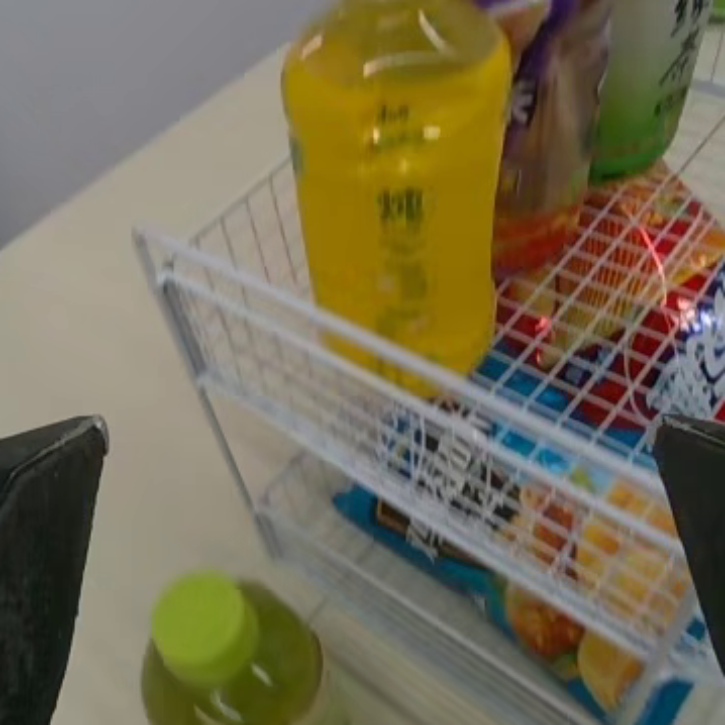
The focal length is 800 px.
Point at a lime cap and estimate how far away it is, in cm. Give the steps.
Pixel: (202, 616)
Edges: (176, 583), (231, 674)
Size in pixels = √((231 − 176)² + (674 − 583)²) = 106 px
Actual size ≈ 3.2 cm
Distance = focal length × actual size / size in pixels = 800 × 3.2 / 106 = 24.2 cm
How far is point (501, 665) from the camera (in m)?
0.34
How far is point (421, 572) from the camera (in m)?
0.37
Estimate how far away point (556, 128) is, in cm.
25.5
